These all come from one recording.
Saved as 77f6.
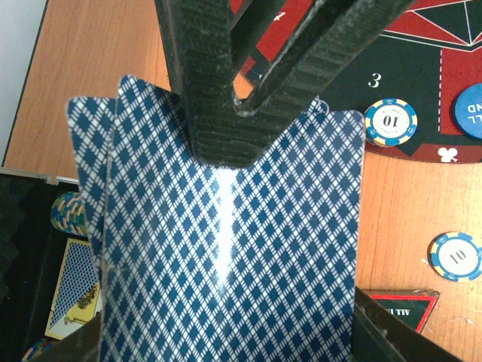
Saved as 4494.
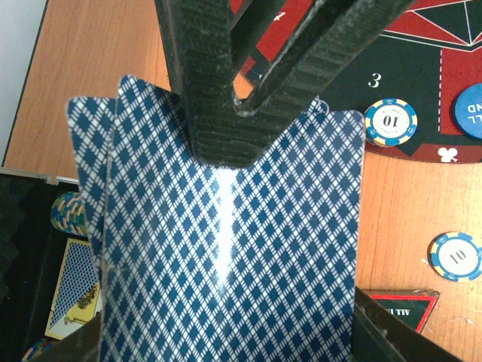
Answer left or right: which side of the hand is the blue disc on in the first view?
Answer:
right
